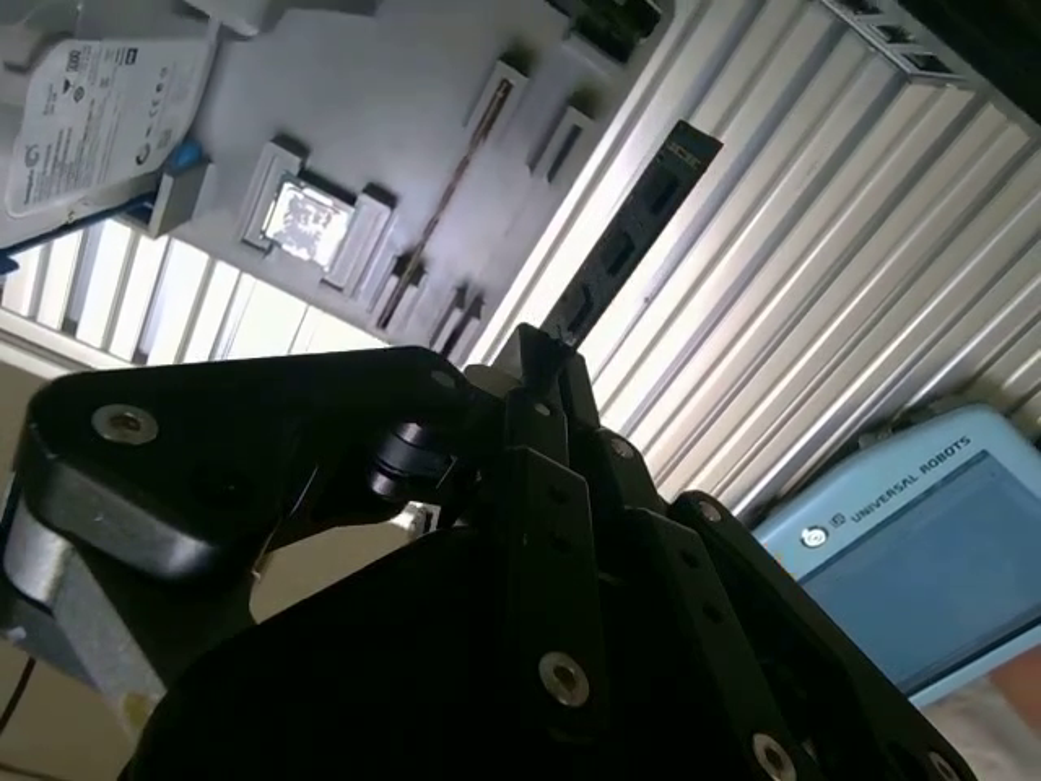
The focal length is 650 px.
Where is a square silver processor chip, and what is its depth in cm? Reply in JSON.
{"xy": [309, 220], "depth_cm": 31.3}
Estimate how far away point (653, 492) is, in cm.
11.5
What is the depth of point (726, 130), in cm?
31.0
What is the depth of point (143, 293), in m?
0.353
